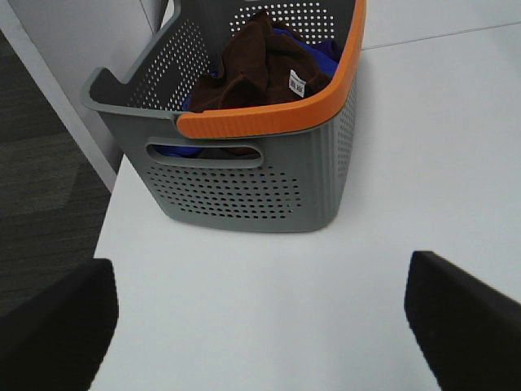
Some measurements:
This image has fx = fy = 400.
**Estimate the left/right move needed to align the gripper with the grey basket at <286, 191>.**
right by 0.033 m

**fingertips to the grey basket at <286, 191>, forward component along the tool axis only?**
0.277 m

